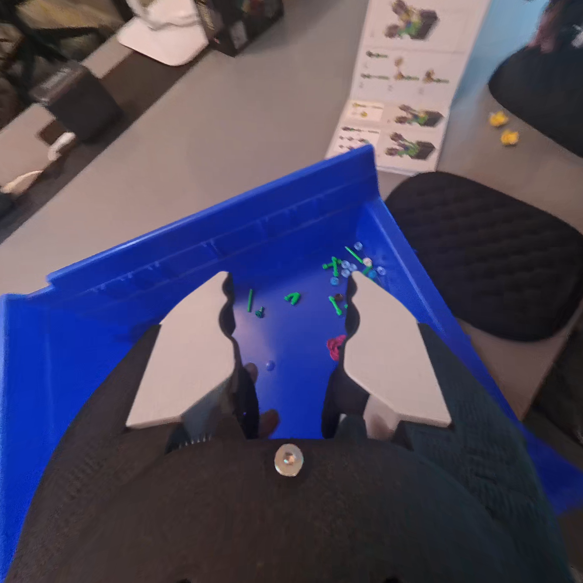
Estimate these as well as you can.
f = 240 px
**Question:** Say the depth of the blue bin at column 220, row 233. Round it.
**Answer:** Approx. 0.19m.

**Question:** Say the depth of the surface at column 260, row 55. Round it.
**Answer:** Approx. 0.36m.

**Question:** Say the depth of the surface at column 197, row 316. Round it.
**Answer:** Approx. 0.09m.

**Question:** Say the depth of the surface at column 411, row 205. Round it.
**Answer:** Approx. 0.24m.

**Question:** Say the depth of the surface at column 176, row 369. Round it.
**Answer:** Approx. 0.07m.

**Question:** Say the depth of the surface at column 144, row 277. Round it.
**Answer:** Approx. 0.20m.

